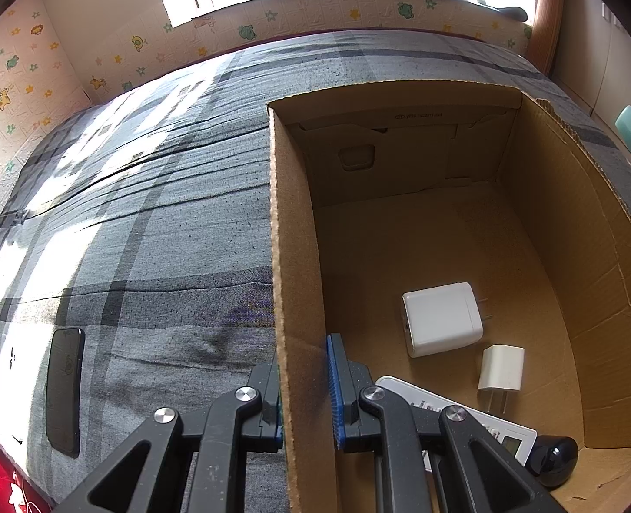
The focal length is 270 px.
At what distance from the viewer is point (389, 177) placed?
0.736 feet

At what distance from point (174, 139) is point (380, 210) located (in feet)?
1.29

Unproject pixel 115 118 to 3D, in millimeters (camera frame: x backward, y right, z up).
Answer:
(-578, -614, 446)

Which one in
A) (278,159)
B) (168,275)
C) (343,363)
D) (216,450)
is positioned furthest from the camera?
(168,275)

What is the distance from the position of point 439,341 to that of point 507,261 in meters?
0.11

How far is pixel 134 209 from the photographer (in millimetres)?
306

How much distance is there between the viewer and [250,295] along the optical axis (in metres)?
0.21

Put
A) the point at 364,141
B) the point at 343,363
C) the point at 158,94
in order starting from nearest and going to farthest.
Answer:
the point at 343,363
the point at 364,141
the point at 158,94

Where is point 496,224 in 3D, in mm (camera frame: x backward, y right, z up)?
(-209, 169, 33)

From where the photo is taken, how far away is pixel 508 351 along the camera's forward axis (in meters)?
0.13

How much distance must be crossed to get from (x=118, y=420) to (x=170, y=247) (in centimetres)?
18.5

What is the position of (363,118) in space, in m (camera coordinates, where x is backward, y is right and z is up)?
(-0.176, 0.036, 0.102)

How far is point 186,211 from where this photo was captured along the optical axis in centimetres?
28.3

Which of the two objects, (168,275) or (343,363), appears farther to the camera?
(168,275)

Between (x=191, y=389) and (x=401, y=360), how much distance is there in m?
0.16

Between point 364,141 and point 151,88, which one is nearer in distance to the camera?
point 364,141

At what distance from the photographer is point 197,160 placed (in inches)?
13.52

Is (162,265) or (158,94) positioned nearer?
(162,265)

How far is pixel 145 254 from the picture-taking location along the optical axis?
0.26 meters

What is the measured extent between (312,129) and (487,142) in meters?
0.16

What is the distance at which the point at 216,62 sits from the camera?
61.0cm

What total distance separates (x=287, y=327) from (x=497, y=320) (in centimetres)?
17.3

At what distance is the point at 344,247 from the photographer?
222mm
